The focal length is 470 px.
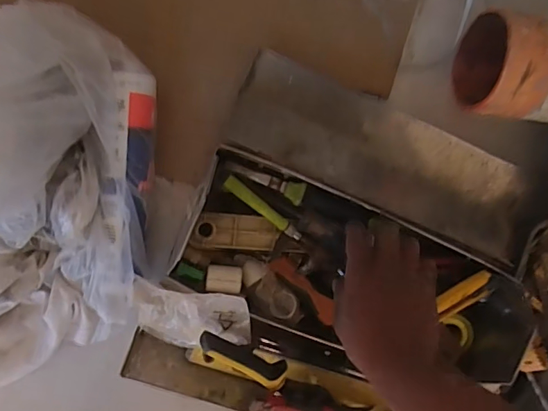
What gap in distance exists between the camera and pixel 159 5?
502mm

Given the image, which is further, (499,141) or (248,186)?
(499,141)

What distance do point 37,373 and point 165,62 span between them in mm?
378

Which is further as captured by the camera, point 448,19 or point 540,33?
point 448,19

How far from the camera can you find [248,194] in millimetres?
479

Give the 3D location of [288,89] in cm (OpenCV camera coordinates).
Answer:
(1.6, -12.7, 51.3)

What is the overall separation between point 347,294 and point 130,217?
22.1 centimetres

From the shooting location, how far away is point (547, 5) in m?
0.563

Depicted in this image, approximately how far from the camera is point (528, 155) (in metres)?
0.559

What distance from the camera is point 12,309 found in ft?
1.593

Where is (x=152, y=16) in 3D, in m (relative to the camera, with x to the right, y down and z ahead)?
(-0.130, -0.202, 0.503)

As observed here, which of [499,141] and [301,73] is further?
[499,141]

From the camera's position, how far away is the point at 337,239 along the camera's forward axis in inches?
19.04

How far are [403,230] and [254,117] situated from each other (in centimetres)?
19.7

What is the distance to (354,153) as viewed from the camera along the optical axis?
1.787ft

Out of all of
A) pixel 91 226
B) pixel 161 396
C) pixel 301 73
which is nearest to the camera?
pixel 91 226

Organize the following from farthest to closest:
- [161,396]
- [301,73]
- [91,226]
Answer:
[161,396]
[301,73]
[91,226]

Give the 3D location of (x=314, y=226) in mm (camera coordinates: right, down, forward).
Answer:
(42, 22, 489)

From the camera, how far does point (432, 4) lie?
549 mm

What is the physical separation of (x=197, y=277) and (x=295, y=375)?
0.516 feet

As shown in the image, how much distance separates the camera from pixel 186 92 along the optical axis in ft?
1.685

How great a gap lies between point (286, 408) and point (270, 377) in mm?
39

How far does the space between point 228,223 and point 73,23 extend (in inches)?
9.19
